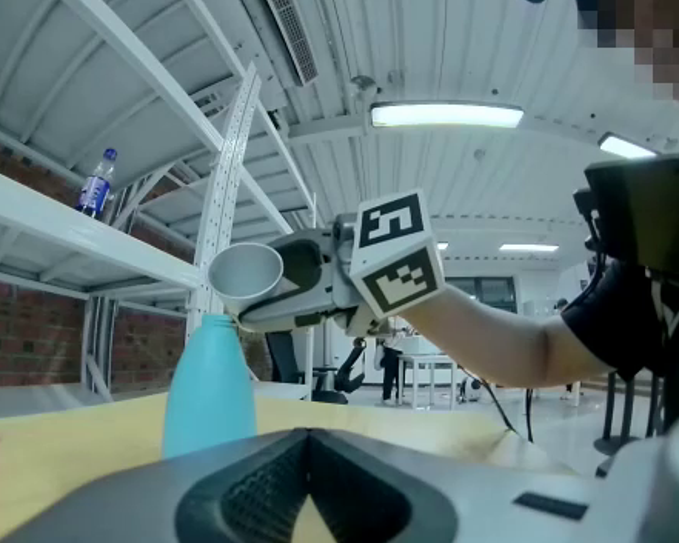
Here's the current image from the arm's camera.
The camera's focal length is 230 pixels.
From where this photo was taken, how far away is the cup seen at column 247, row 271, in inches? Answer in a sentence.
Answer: Looking through the camera, the cup seen at column 247, row 271 is about 9.3 in away.
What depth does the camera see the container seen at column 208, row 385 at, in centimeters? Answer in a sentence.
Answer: The container seen at column 208, row 385 has a depth from the camera of 13.9 cm.
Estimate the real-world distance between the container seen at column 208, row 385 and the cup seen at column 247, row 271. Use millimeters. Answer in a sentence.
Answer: Taking depth into account, the container seen at column 208, row 385 and the cup seen at column 247, row 271 are 128 mm apart.
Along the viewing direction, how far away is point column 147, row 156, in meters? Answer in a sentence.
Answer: Point column 147, row 156 is at a depth of 0.598 m.
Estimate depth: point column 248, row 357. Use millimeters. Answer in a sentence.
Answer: The estimated depth of point column 248, row 357 from the camera is 1762 mm.
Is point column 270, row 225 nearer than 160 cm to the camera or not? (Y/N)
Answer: Y
